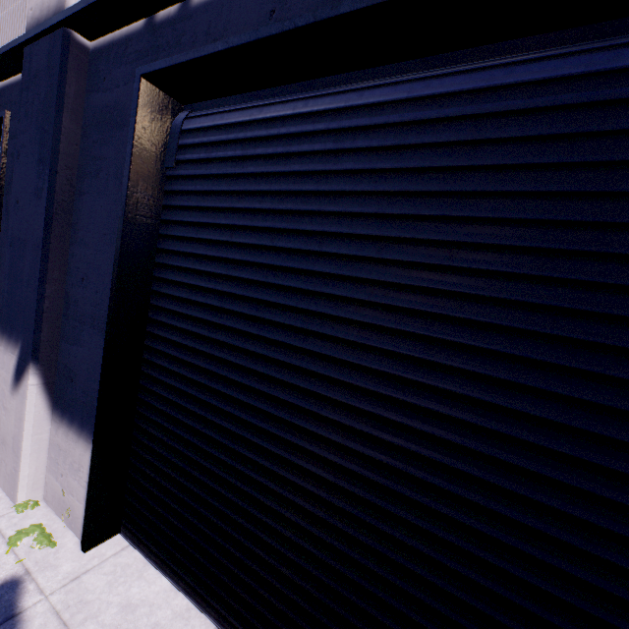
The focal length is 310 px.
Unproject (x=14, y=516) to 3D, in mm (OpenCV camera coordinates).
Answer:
(-3131, 2106, 3279)

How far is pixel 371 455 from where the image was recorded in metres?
1.96

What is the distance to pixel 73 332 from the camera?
3.25m

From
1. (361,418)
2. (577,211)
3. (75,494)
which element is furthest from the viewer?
(75,494)

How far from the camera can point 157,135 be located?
2.84 m

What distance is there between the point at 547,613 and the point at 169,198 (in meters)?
3.84

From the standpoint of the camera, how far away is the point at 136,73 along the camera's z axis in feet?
8.74

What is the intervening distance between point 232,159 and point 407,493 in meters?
2.72

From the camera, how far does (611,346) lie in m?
1.42

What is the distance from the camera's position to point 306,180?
2.22 meters

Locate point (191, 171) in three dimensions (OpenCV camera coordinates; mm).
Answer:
(-1102, -1278, 2811)

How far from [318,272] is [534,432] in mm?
1497

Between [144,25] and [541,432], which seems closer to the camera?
[541,432]

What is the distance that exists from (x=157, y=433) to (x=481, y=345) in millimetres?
2905

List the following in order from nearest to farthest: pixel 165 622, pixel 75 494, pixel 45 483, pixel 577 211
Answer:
pixel 577 211
pixel 165 622
pixel 75 494
pixel 45 483

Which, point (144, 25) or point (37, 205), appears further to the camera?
point (37, 205)

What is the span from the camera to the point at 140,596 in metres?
2.72

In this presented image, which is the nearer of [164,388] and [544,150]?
[544,150]

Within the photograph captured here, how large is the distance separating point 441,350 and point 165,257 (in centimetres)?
256

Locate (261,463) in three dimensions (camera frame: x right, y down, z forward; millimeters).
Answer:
(-399, 1131, 2389)

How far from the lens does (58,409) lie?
339cm

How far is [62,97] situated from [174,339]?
8.50 feet

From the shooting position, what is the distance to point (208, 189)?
2.70 metres
